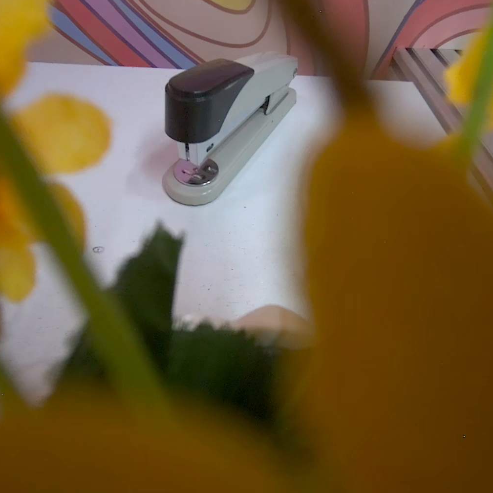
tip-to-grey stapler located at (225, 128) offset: left: 1.4 centimetres, then up: 7.0 centimetres, then forward: 14.8 centimetres
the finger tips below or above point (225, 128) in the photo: below
